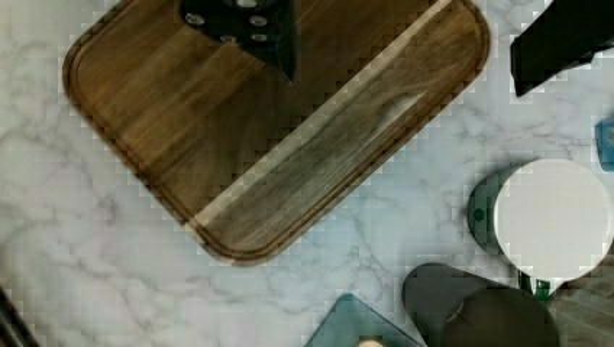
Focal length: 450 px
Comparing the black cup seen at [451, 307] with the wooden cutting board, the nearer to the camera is the black cup.
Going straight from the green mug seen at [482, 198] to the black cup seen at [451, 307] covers 154 millimetres.
